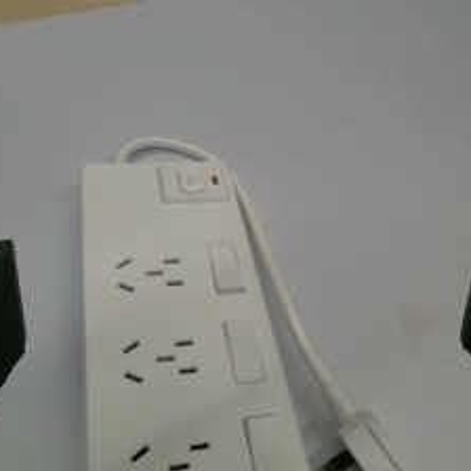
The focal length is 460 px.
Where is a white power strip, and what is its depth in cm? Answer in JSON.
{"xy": [194, 442], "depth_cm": 17.9}
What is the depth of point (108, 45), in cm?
36.9
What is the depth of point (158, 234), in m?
0.236
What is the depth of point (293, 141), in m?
0.328
